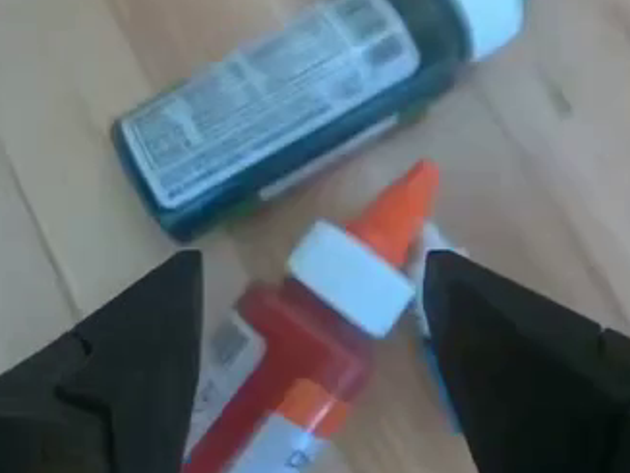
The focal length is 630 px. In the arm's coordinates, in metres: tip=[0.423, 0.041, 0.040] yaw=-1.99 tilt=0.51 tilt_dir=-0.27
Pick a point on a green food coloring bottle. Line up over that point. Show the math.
Green food coloring bottle: at (302, 70)
Spot straight below the gripper: (314, 271)
Offset right in the picture ≈ -0.002 m
Offset up in the picture ≈ 0.043 m
Picture right, in the arm's axes = (cos(yaw), sin(yaw)) = (cos(-1.99), sin(-1.99)) = (-0.407, -0.913)
Picture up, in the arm's axes = (-sin(yaw), cos(yaw)) = (0.913, -0.407)
Move = offset right × picture right + offset up × picture up = -0.002 × (-0.407, -0.913) + 0.043 × (0.913, -0.407) = (0.040, -0.016) m
Target = tip + move = (0.423, 0.041) + (0.040, -0.016) = (0.463, 0.025) m
Distance to move = √(0.040² + (-0.016)²) = 0.043 m
Lined up before the move (within 0.02 m)? 0.043 ≥ 0.02, so no
